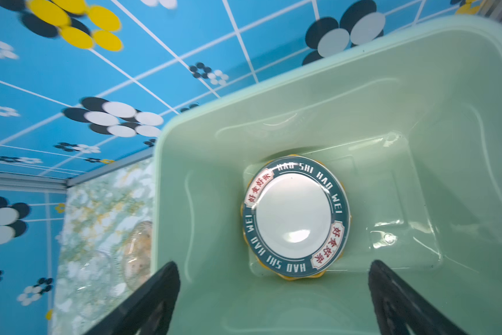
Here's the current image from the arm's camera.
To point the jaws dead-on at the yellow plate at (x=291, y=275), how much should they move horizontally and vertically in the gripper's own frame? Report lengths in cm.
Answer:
3.4 to the right and 19.1 down
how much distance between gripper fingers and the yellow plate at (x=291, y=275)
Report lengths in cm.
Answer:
23.4
